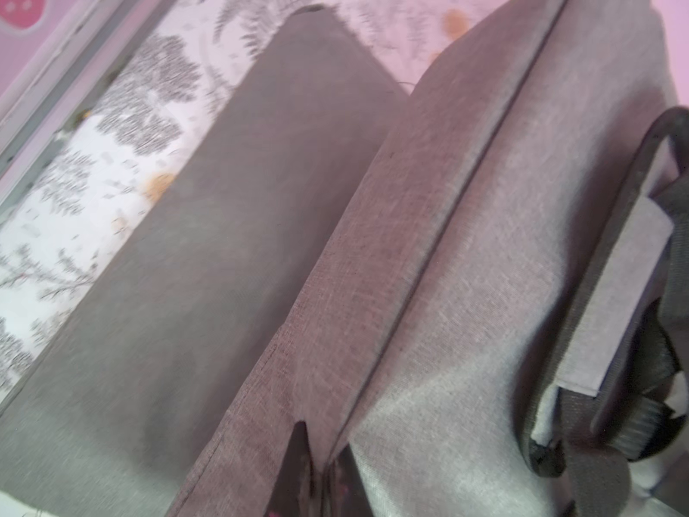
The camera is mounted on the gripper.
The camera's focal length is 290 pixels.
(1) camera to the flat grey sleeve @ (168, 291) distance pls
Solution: Roughly 0.196 meters.
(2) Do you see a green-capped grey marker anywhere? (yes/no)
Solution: no
